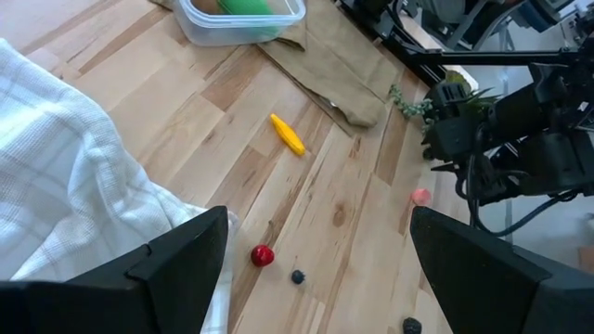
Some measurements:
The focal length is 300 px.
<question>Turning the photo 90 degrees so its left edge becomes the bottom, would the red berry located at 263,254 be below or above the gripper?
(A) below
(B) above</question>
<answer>(A)</answer>
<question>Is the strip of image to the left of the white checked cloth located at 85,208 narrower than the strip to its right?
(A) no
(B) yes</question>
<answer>(B)</answer>
